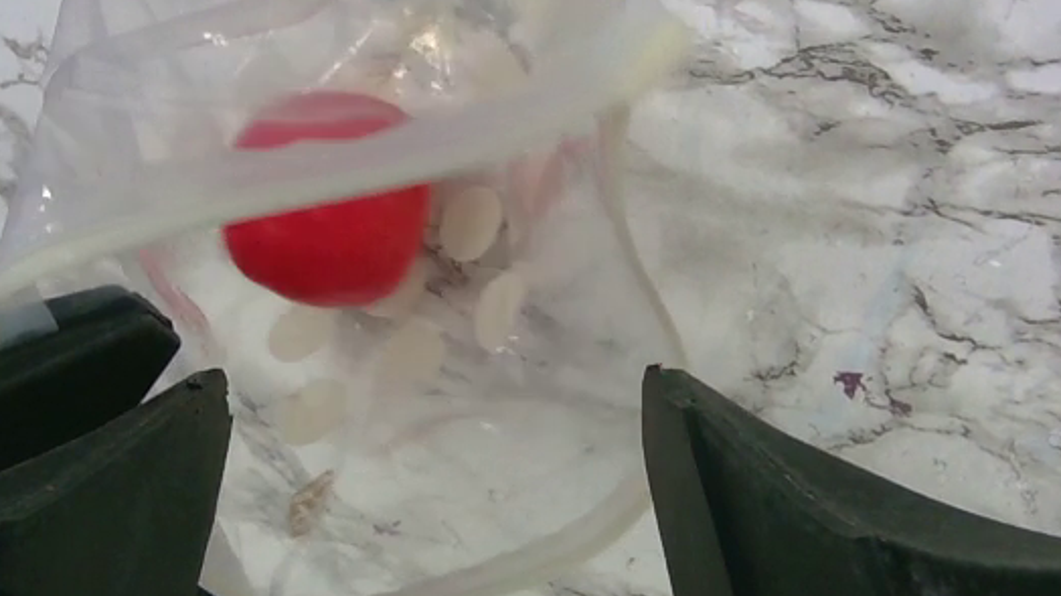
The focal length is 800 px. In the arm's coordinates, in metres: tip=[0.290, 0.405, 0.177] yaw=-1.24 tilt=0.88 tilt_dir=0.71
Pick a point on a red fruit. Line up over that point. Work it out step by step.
Red fruit: at (345, 252)
Where the gripper would land: (635, 310)
Gap right in the image: about -0.076 m
Gap up in the image: about 0.024 m
Image right, in the arm's axes = (cos(yaw), sin(yaw)) = (cos(-1.24), sin(-1.24)) = (0.325, -0.946)
Image up, in the arm's axes = (-sin(yaw), cos(yaw)) = (0.946, 0.325)
Move = gap right * image right + gap up * image up = -0.076 * (0.325, -0.946) + 0.024 * (0.946, 0.325) = (-0.002, 0.080) m
New position = tip + move = (0.290, 0.405) + (-0.002, 0.080) = (0.288, 0.485) m
Distance to move = sqrt((-0.002)^2 + 0.080^2) = 0.080 m
Lined up before the move (within 0.02 m)? 0.080 >= 0.02, so no
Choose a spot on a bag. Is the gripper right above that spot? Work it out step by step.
Bag: at (264, 59)
Where the gripper would land: (635, 310)
Gap right in the image: about -0.157 m
Gap up in the image: about 0.107 m
Image right, in the arm's axes = (cos(yaw), sin(yaw)) = (cos(-1.24), sin(-1.24)) = (0.325, -0.946)
Image up, in the arm's axes = (-sin(yaw), cos(yaw)) = (0.946, 0.325)
Move = gap right * image right + gap up * image up = -0.157 * (0.325, -0.946) + 0.107 * (0.946, 0.325) = (0.050, 0.183) m
New position = tip + move = (0.290, 0.405) + (0.050, 0.183) = (0.340, 0.588) m
Distance to move = sqrt(0.050^2 + 0.183^2) = 0.190 m
Lined up (within 0.02 m)? 0.190 >= 0.02, so no
